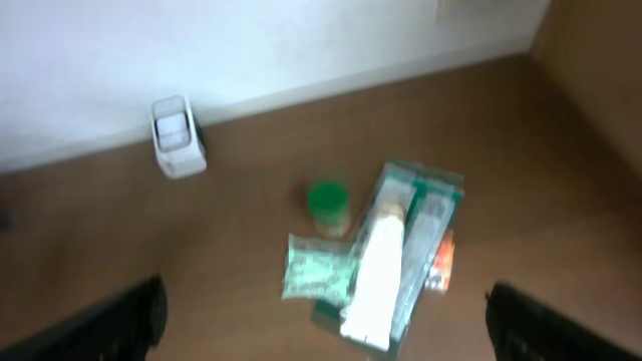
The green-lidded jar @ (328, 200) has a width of 6.4 centimetres.
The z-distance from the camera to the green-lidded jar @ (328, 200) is 51.6 centimetres.
